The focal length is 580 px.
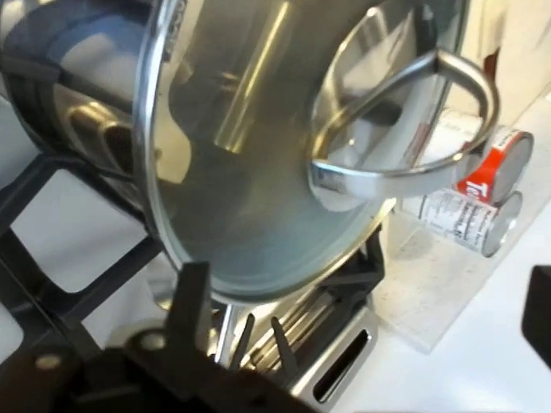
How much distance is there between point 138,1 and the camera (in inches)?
7.36

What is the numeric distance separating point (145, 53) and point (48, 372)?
0.08 metres

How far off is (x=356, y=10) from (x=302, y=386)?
427 millimetres

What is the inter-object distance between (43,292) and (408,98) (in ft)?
0.70

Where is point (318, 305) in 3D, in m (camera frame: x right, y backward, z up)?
(0.042, -0.577, -0.099)

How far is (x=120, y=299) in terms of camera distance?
410mm

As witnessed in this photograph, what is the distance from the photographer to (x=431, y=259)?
26.86 inches

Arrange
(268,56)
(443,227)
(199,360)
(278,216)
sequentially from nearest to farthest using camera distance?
(199,360) → (268,56) → (278,216) → (443,227)

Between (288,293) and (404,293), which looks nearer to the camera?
(288,293)

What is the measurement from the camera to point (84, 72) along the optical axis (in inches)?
7.73

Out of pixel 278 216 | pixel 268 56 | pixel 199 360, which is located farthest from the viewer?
pixel 278 216

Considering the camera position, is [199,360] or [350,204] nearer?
[199,360]

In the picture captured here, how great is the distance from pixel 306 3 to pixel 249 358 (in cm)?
38.1

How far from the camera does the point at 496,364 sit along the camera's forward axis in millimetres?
604

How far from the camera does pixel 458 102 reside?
0.65 meters

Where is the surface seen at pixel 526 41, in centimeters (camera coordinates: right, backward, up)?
(30.0, -71.6, 19.8)

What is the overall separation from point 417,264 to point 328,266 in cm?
46.3

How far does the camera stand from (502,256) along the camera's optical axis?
680 millimetres

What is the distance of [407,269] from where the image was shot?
679 mm

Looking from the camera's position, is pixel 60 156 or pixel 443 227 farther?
pixel 443 227

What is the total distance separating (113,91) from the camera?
191 mm

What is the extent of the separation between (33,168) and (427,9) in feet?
0.58

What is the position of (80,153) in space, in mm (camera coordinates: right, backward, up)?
(-72, -213, 19)
